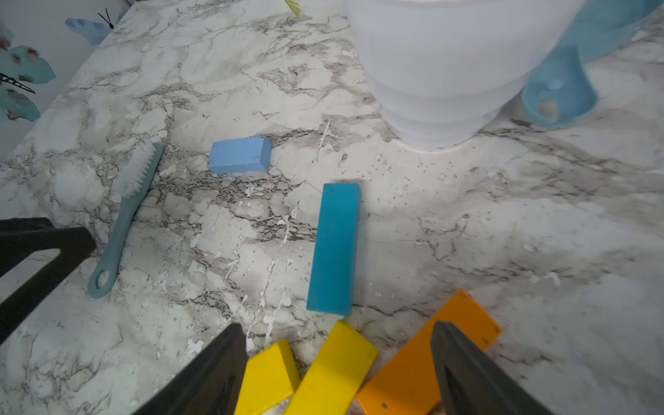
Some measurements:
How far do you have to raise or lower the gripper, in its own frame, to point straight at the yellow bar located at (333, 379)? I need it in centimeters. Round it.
Down: 7 centimetres
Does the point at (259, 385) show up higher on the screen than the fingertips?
No
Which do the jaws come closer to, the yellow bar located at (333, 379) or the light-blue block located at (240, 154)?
The yellow bar
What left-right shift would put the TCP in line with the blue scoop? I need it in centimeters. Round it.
Right: 14 centimetres
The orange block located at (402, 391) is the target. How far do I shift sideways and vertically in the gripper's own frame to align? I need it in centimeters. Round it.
Right: 4 centimetres, down: 6 centimetres
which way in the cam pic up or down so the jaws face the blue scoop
Up
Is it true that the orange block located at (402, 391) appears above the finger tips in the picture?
No
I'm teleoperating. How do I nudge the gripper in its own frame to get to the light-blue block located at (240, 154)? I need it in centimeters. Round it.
Left: 9 centimetres, up: 3 centimetres, forward: 16 centimetres
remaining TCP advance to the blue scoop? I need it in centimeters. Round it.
10 centimetres
